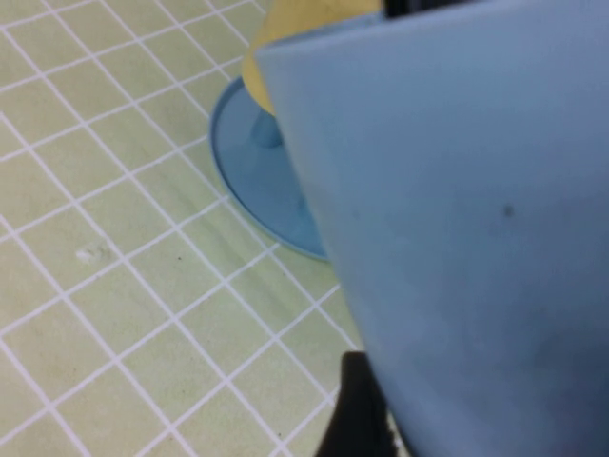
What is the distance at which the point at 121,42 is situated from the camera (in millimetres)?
451

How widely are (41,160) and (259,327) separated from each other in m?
0.177

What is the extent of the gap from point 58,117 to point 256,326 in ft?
0.646

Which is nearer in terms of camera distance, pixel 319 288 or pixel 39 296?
pixel 39 296

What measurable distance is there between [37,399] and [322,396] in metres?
0.161

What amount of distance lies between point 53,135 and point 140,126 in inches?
2.30

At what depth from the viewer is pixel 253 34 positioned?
20.00 inches

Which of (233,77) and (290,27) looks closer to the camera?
(290,27)

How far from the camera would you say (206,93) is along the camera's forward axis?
1.486ft

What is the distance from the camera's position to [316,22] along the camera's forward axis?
0.322 meters

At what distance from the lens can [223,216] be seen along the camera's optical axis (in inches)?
15.68

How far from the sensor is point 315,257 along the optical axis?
0.406 meters

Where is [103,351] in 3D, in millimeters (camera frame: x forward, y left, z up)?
(326, 109, -65)

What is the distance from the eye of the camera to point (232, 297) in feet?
1.212

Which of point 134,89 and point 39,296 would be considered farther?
point 134,89

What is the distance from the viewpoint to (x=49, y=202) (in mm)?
361

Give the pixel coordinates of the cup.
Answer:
(476, 209)

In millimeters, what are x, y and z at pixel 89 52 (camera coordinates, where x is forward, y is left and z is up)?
(435, 155, 138)
